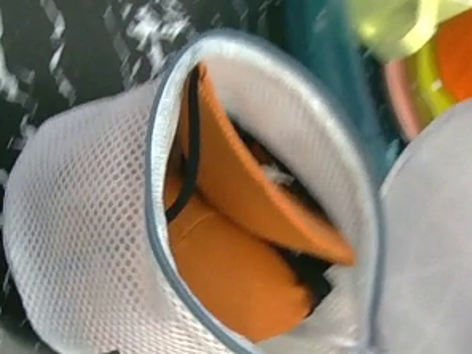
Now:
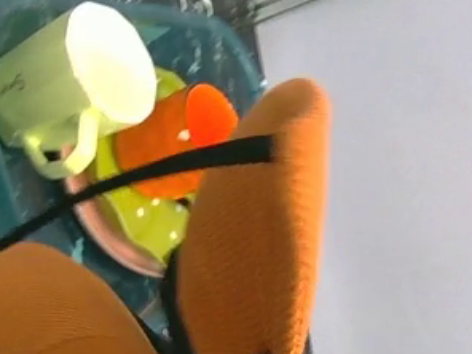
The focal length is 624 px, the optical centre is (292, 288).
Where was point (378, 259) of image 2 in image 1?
out of view
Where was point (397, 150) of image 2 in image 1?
out of view
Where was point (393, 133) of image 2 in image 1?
out of view
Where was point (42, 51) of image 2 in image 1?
out of view
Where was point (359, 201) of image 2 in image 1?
out of view
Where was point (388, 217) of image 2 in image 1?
out of view
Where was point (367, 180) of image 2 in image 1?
out of view
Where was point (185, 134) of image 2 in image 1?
out of view
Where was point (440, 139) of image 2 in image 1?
out of view
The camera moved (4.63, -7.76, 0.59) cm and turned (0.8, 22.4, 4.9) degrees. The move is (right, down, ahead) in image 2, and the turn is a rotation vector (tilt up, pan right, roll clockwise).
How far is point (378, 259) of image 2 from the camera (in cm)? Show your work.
Same point in image 1: out of view, so can't triangulate
Estimated depth ≈ 86.3 cm
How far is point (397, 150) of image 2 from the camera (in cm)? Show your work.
Same point in image 1: out of view, so can't triangulate
Estimated depth ≈ 83.5 cm
